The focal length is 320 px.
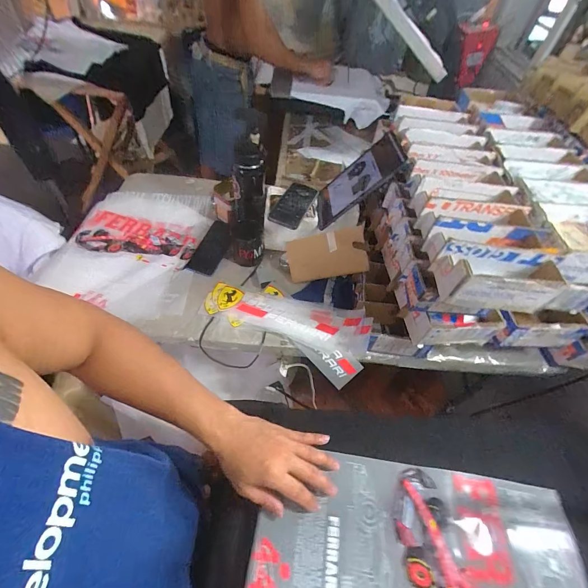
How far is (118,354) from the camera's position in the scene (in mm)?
386

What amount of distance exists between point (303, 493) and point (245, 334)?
0.397 meters

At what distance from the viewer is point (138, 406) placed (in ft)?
1.341

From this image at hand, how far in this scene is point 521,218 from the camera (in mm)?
598

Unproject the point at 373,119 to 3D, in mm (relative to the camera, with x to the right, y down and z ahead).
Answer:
(384, -842, 1533)

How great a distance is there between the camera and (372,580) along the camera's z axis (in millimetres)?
392

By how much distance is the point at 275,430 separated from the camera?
44.7 cm

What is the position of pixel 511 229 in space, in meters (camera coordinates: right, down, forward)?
(0.368, -0.108, 0.539)

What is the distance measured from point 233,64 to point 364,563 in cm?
172.1

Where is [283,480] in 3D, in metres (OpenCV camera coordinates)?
(-0.014, 0.233, 0.397)

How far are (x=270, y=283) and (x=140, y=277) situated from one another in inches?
13.72

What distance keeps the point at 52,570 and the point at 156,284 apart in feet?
2.299

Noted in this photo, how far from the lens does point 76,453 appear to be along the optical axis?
0.716 ft

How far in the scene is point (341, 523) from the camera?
0.425m

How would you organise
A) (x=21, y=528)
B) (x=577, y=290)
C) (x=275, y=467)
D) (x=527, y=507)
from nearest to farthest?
(x=21, y=528)
(x=275, y=467)
(x=527, y=507)
(x=577, y=290)

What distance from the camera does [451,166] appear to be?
677mm

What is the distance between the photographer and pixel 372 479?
0.461m

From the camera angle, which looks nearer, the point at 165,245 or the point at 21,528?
the point at 21,528

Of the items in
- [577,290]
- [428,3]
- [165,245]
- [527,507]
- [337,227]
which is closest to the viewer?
[527,507]

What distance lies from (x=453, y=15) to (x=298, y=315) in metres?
1.482

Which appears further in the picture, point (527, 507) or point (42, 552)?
point (527, 507)

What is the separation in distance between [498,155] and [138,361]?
800 mm

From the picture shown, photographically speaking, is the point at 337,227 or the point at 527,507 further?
the point at 337,227
